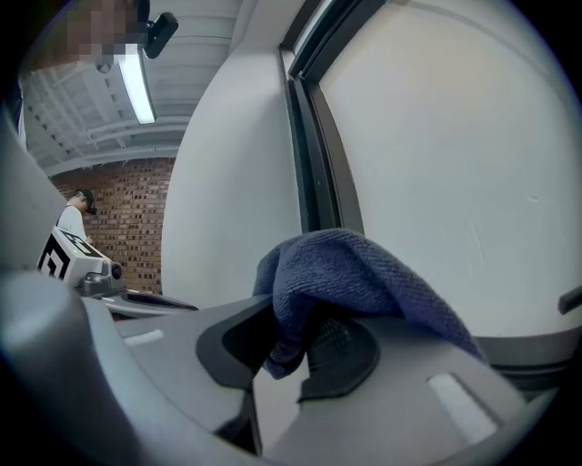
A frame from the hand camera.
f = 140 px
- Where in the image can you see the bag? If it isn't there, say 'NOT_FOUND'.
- NOT_FOUND
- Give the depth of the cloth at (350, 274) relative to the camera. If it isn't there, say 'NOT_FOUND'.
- The cloth at (350, 274) sits 7.6 centimetres from the camera.
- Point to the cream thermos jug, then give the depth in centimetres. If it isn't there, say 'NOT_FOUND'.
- NOT_FOUND
